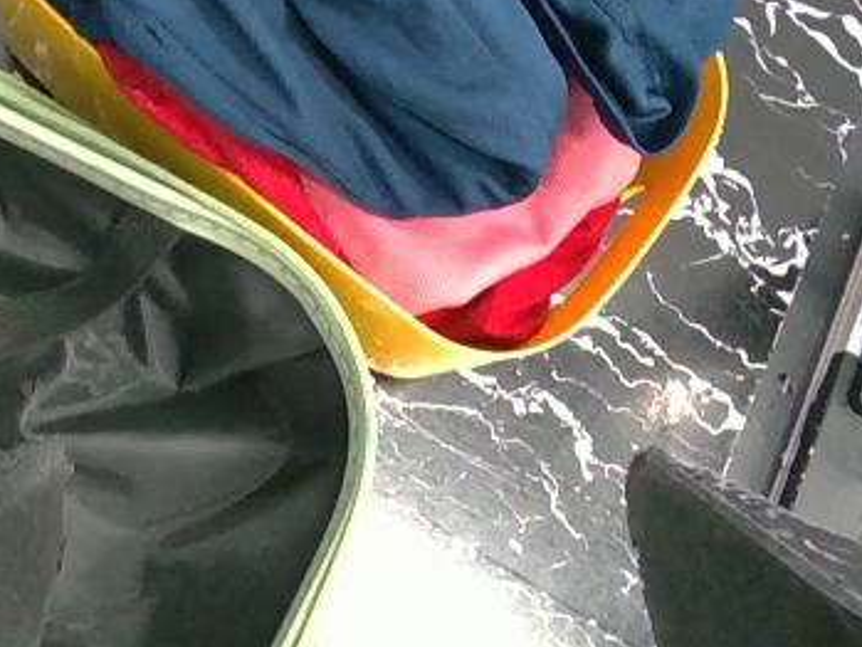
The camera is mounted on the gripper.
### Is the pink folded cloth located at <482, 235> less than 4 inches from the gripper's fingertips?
no

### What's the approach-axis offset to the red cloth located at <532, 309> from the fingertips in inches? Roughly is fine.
roughly 7 inches

